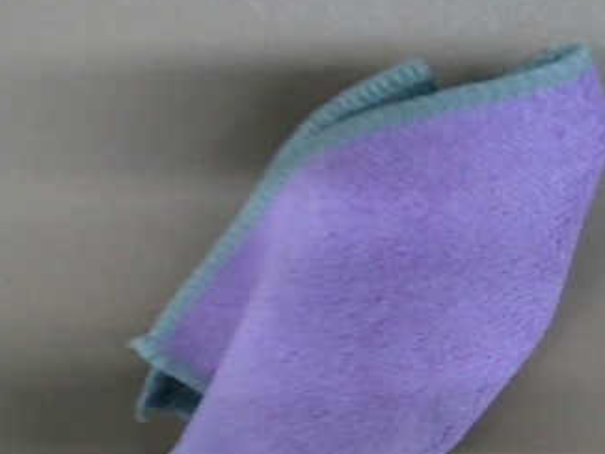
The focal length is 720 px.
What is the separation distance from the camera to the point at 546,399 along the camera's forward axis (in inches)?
8.80

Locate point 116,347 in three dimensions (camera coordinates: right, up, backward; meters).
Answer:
(-0.062, -0.040, -0.240)

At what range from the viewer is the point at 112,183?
224mm

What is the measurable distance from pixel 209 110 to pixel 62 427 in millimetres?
125

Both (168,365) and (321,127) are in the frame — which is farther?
(168,365)

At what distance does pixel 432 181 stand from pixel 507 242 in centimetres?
2.7

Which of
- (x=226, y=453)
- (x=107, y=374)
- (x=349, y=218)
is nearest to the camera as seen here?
(x=349, y=218)

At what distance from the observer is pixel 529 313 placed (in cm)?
20.0

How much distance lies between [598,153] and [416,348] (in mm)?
72

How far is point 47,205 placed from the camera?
0.229 m

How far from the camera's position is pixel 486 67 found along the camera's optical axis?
0.653ft

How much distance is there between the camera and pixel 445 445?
219 mm

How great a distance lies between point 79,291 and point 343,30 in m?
0.117

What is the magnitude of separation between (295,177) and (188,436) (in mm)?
89

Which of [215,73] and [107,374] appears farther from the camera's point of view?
[107,374]

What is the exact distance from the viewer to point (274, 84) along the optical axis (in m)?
0.209

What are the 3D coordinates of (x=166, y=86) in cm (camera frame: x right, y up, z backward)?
(-3.9, 4.0, -21.3)

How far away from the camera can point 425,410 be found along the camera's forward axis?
211 mm

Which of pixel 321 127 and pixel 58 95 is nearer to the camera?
pixel 321 127

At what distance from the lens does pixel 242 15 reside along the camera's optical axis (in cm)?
20.4

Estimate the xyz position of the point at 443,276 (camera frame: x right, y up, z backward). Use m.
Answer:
(0.039, -0.014, -0.194)

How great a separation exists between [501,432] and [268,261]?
97 mm

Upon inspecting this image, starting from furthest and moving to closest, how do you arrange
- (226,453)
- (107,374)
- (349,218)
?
(107,374) > (226,453) > (349,218)
